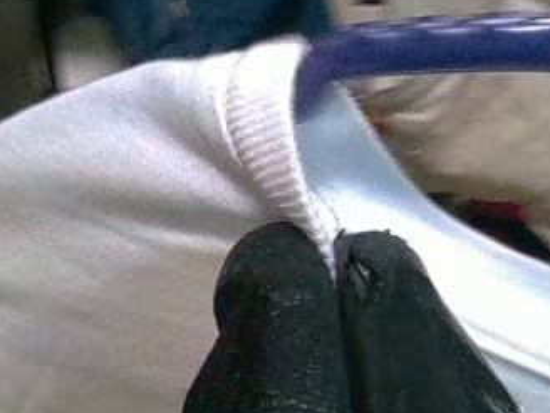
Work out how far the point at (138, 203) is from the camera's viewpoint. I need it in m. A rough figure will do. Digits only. 0.11
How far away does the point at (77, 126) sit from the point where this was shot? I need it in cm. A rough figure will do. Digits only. 12
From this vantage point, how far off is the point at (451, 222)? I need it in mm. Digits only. 134
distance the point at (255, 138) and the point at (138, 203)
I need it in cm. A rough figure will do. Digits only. 3
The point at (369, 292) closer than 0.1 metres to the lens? yes
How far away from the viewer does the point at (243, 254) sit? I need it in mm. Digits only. 83
